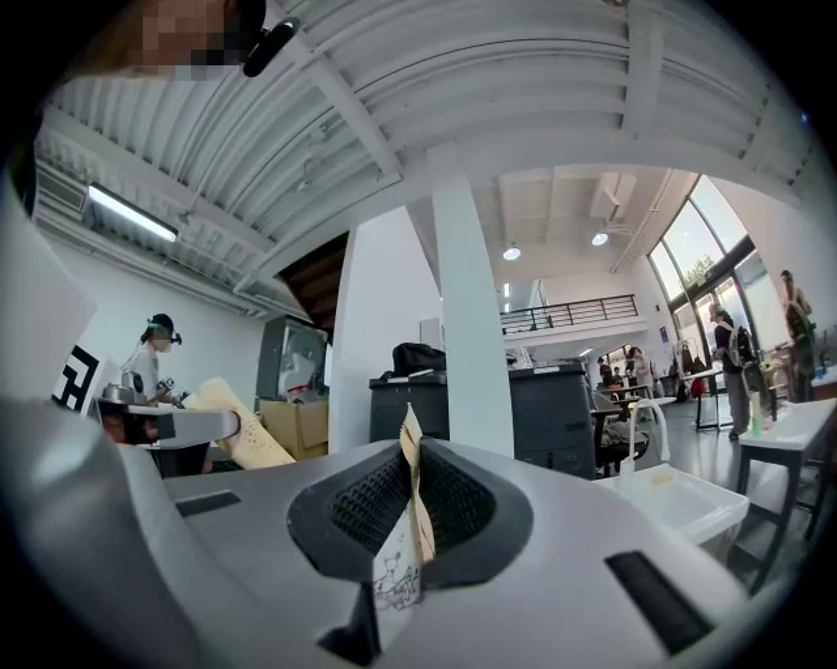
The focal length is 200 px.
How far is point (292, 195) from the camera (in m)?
1.34
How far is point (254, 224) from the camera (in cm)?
153.1
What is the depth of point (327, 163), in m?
1.15
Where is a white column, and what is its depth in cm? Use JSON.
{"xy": [478, 376], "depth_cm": 63.4}
